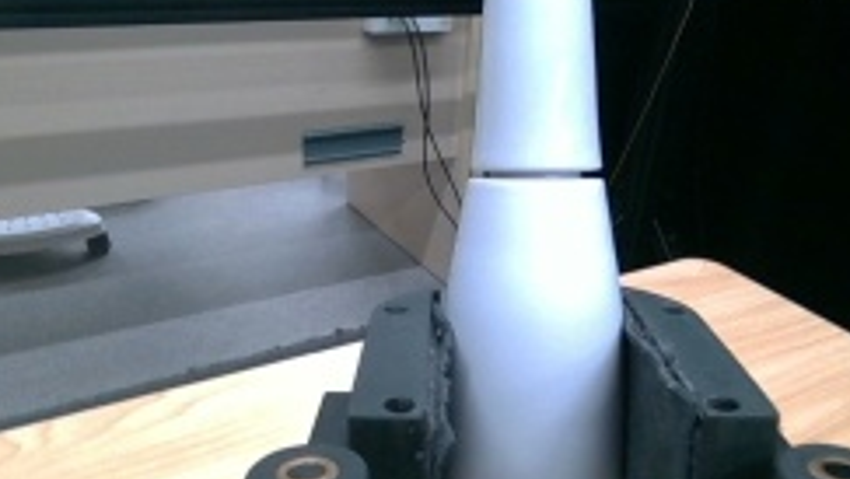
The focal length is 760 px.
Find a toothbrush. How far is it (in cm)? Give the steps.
Position in the image: (533, 417)
Edges: (446, 310), (621, 312)
Size in the image = √((621 - 446)² + (312 - 310)²) = 175 px
Actual size ≈ 2.1 cm
Depth = focal length · actual size / size in the image = 760 · 2.1 / 175 = 9.1 cm
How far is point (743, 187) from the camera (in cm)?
135.4
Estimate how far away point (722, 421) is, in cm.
7.3
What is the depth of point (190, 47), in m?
1.214
